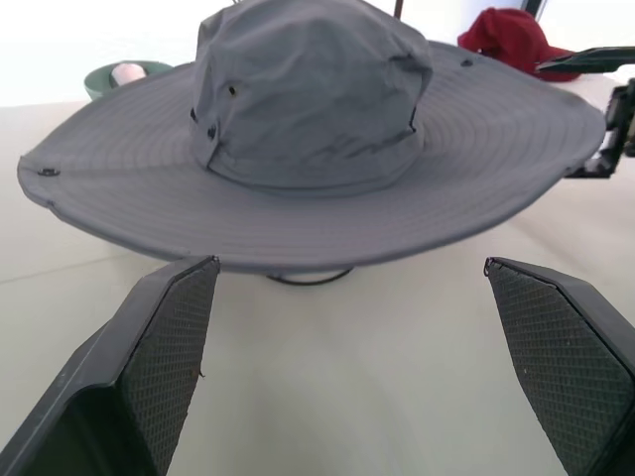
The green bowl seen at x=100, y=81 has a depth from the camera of 54 cm.
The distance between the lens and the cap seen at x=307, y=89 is 21 cm.
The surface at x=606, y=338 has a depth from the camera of 6 cm.
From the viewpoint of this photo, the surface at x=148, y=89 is 31 cm away.
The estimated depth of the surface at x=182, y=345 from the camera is 8 cm.
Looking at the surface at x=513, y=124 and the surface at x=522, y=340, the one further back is the surface at x=513, y=124.
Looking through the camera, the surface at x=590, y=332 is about 7 cm away.
